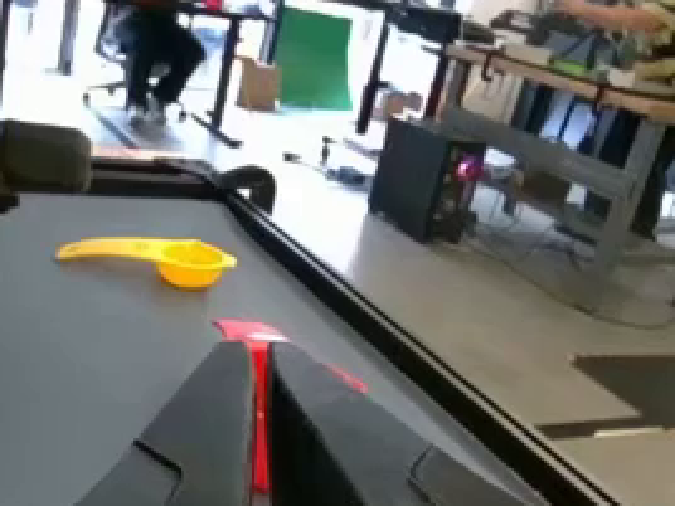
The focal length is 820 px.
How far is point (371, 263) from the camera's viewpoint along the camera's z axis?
312.3 centimetres

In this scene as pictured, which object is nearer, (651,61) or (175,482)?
(175,482)

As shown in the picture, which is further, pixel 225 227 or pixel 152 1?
pixel 152 1

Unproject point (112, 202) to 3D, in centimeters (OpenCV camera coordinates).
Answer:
(-20.6, -4.6, 72.6)

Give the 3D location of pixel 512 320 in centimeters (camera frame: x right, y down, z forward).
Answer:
(58.7, 23.6, 297.6)

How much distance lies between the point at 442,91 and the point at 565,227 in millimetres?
843

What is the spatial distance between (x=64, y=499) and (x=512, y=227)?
3.812 meters

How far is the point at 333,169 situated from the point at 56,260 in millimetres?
3616

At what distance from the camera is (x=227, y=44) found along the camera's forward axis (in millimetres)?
4193

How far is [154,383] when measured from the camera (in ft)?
1.520

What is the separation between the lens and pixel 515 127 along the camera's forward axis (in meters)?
3.743

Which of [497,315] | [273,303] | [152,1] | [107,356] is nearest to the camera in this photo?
[107,356]

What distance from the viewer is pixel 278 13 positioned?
4.478 metres

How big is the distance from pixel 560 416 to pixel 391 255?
1015mm

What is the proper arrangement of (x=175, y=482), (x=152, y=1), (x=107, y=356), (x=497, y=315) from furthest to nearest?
(x=152, y=1) → (x=497, y=315) → (x=107, y=356) → (x=175, y=482)

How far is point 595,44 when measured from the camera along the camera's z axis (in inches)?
126.30

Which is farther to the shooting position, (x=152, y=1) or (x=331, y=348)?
(x=152, y=1)

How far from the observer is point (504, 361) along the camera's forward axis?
2.656 m

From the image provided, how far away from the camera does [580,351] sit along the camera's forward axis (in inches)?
113.71

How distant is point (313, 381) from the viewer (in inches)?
3.61

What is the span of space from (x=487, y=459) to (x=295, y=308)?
0.622 ft

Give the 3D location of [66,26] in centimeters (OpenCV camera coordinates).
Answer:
(-140.0, -117.7, 407.3)

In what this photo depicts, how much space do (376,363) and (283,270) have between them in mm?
144
